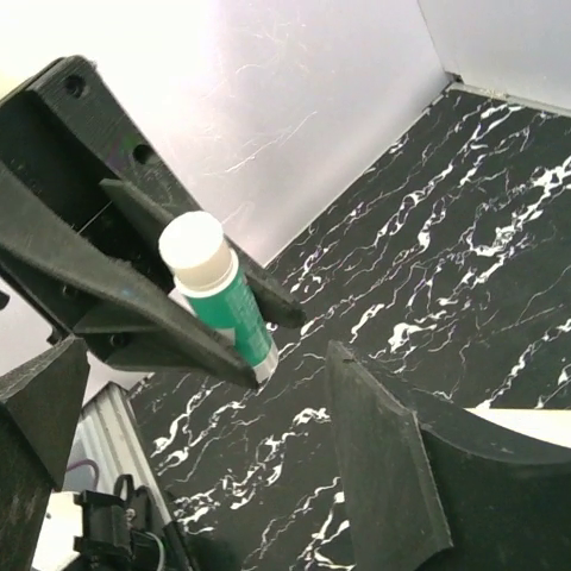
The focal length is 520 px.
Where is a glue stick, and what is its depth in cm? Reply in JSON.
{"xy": [198, 256], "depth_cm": 13.7}
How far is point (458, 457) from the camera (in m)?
0.065
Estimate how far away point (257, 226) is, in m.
0.817
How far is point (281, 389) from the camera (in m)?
0.657
